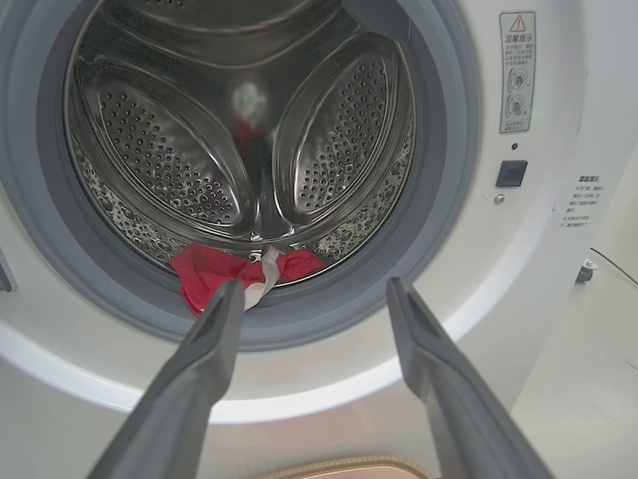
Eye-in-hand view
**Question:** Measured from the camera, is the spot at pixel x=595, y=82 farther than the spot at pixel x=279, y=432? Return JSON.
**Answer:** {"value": false}

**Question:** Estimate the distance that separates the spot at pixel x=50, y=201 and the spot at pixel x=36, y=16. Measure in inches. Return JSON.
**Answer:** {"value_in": 4.3}

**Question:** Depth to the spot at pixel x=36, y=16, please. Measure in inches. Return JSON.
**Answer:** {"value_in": 7.4}

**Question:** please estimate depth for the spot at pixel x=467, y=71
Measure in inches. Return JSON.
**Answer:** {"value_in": 9.4}

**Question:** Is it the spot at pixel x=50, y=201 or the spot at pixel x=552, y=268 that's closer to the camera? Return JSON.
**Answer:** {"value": "spot at pixel x=50, y=201"}

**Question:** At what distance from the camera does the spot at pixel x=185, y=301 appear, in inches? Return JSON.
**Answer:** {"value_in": 12.3}

